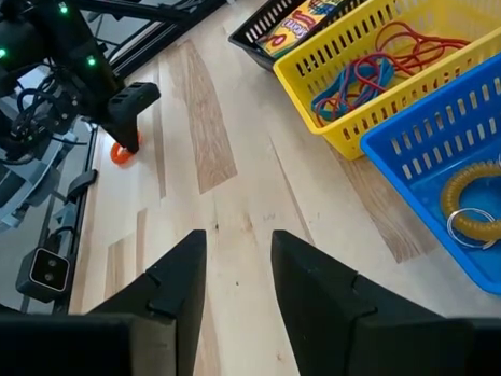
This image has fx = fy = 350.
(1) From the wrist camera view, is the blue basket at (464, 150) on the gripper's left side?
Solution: no
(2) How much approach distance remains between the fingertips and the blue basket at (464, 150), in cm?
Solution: 12.6cm
